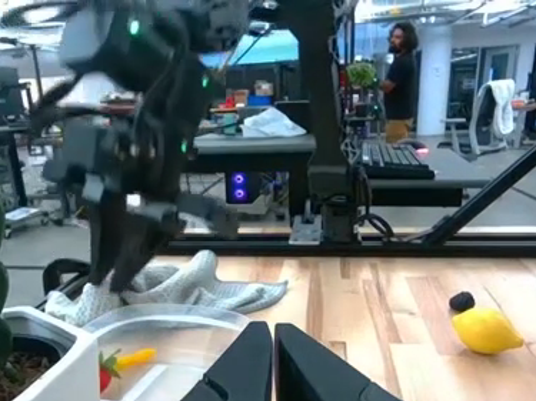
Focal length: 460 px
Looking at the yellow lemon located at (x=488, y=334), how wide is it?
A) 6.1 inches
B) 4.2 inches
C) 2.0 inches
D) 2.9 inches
C
